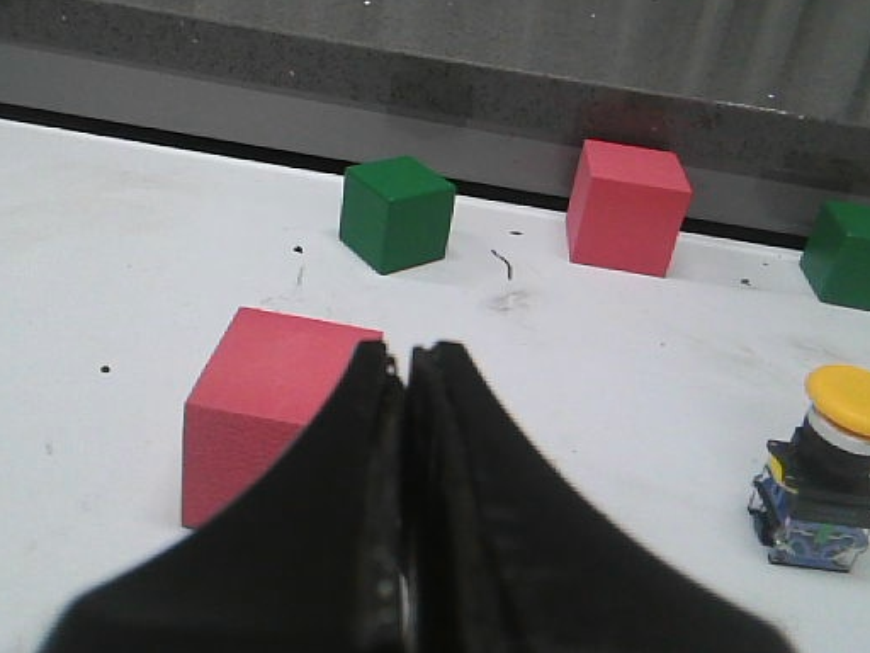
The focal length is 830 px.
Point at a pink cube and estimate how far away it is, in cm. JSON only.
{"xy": [631, 191], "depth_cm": 49.3}
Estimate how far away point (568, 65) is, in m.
0.568
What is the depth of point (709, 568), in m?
0.323
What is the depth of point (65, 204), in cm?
50.3
